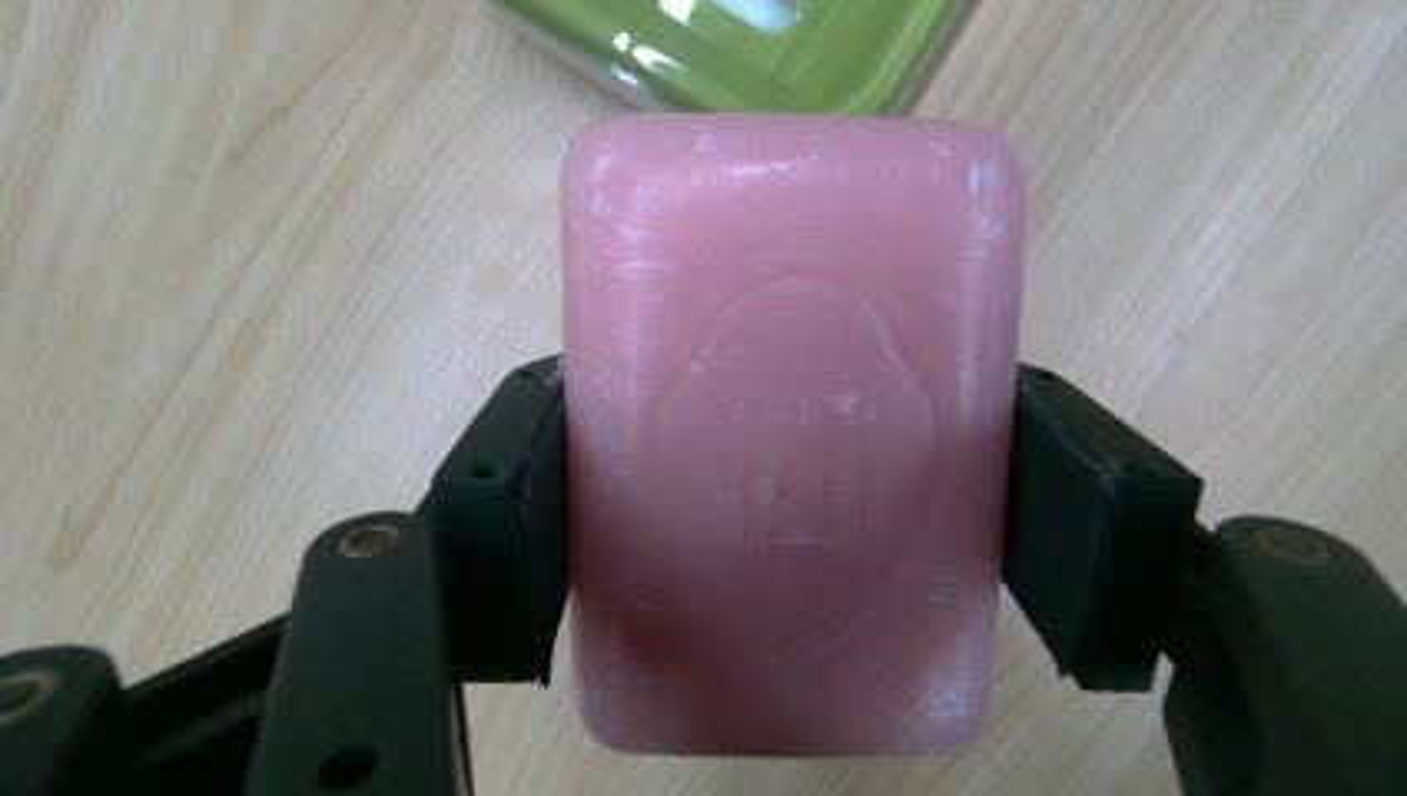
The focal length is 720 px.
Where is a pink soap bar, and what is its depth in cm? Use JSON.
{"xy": [794, 247], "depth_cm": 7.4}
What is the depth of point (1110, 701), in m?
0.191
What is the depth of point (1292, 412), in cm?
17.4
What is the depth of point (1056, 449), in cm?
7.5
